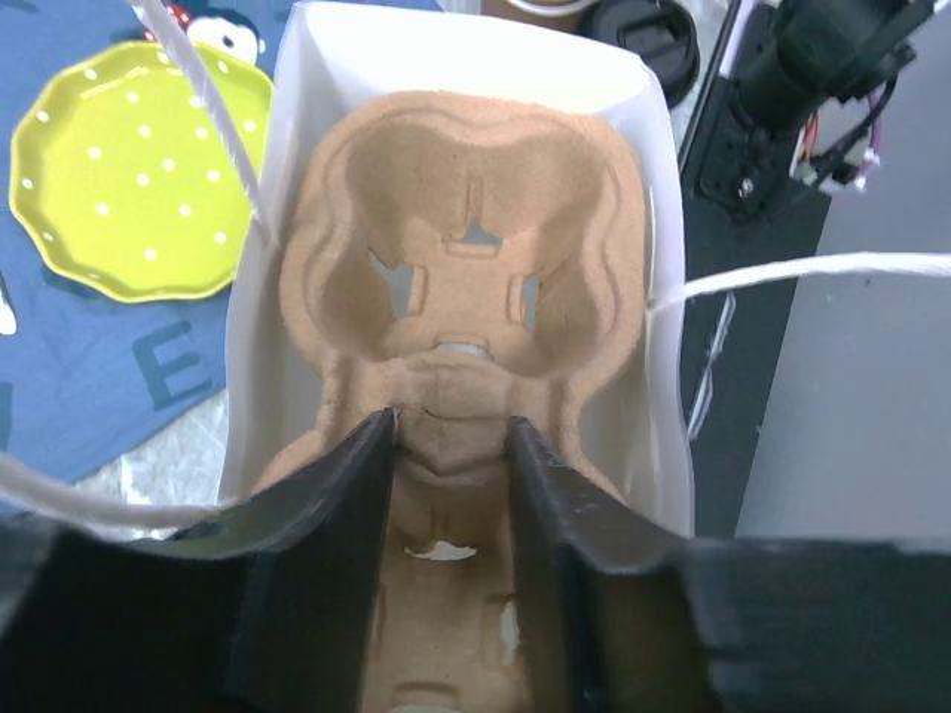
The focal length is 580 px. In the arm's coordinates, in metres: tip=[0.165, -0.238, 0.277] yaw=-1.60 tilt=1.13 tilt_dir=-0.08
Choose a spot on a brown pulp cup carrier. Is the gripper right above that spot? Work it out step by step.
Brown pulp cup carrier: pixel (421, 167)
Going straight down, the gripper lands at: (450, 429)
Gap right in the picture ≈ -0.011 m
Gap up in the picture ≈ 0.091 m
Picture right, in the arm's axes = (cos(yaw), sin(yaw)) = (cos(-1.60), sin(-1.60)) = (-0.029, -1.000)
Picture up, in the arm's axes = (-sin(yaw), cos(yaw)) = (1.000, -0.029)
Move = gap right × picture right + gap up × picture up = -0.011 × (-0.029, -1.000) + 0.091 × (1.000, -0.029) = (0.091, 0.008) m
Goal = tip + move = (0.165, -0.238) + (0.091, 0.008) = (0.256, -0.230) m
Length of the move = √(0.091² + 0.008²) = 0.091 m
Lined up (within 0.02 m)? 0.091 ≥ 0.02, so no
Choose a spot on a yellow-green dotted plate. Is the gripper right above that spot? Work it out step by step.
Yellow-green dotted plate: pixel (127, 193)
Going straight down, the gripper lands at: (450, 429)
Gap right in the picture ≈ -0.216 m
Gap up in the picture ≈ 0.188 m
Picture right, in the arm's axes = (cos(yaw), sin(yaw)) = (cos(-1.60), sin(-1.60)) = (-0.029, -1.000)
Picture up, in the arm's axes = (-sin(yaw), cos(yaw)) = (1.000, -0.029)
Move = gap right × picture right + gap up × picture up = -0.216 × (-0.029, -1.000) + 0.188 × (1.000, -0.029) = (0.194, 0.211) m
Goal = tip + move = (0.165, -0.238) + (0.194, 0.211) = (0.359, -0.027) m
Length of the move = √(0.194² + 0.211²) = 0.287 m
Lined up (within 0.02 m)? 0.287 ≥ 0.02, so no
